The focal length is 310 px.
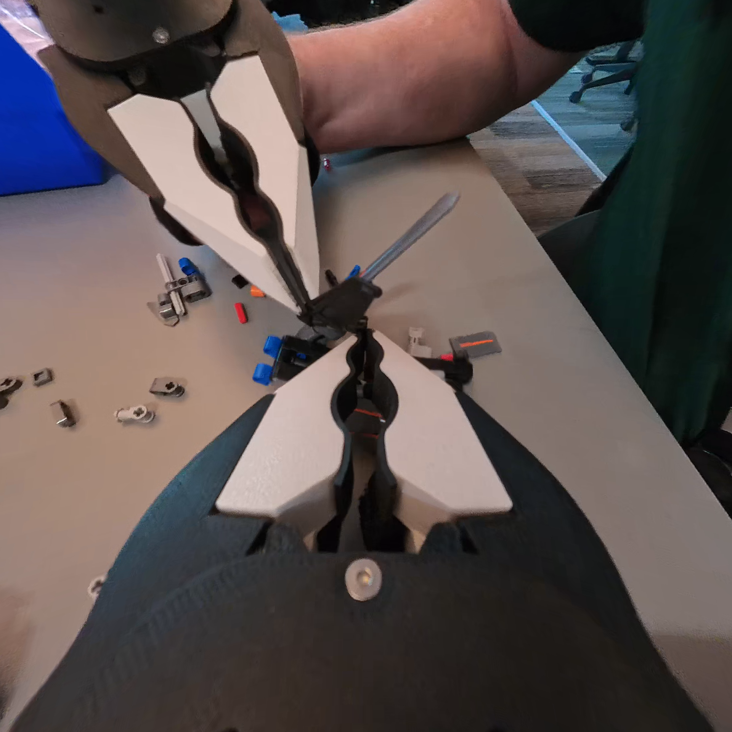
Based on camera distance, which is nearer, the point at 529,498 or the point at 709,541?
the point at 529,498

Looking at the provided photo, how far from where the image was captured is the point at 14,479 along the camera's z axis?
5.80 inches

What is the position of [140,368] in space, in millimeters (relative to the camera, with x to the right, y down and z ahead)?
(-132, 1, 179)

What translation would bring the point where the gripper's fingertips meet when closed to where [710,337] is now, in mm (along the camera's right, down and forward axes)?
(180, 1, 9)

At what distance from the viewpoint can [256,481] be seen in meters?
0.07

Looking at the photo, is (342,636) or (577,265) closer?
(342,636)

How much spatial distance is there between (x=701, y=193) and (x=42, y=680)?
362 mm

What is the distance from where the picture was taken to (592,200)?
0.56 meters

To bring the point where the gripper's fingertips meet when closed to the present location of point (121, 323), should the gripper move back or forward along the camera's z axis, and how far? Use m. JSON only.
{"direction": "forward", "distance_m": 0.040}

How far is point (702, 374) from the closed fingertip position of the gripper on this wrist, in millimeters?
187

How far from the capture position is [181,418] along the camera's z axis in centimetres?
16.8

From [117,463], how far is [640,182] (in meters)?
0.34

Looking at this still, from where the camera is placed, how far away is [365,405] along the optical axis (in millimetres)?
177

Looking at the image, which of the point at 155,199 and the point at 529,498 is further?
the point at 155,199

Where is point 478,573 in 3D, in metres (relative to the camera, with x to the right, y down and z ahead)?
(0.018, 0.034, 0.050)

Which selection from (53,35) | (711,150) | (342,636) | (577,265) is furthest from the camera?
(577,265)

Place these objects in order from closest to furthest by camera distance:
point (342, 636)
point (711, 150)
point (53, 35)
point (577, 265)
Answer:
point (342, 636)
point (53, 35)
point (711, 150)
point (577, 265)

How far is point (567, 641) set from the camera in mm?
43

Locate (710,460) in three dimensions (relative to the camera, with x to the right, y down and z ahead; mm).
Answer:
(199, 55, 178)

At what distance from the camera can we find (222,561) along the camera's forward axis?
0.06 meters

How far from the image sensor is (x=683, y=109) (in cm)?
15.5

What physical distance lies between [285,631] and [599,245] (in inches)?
11.32

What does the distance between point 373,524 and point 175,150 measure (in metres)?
0.18

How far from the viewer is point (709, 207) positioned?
154 millimetres

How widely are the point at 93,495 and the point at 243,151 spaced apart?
17.2cm

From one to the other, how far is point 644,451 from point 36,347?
0.36 meters

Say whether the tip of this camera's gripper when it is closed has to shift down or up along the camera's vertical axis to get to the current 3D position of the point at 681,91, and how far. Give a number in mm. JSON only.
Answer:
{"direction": "up", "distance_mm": 123}
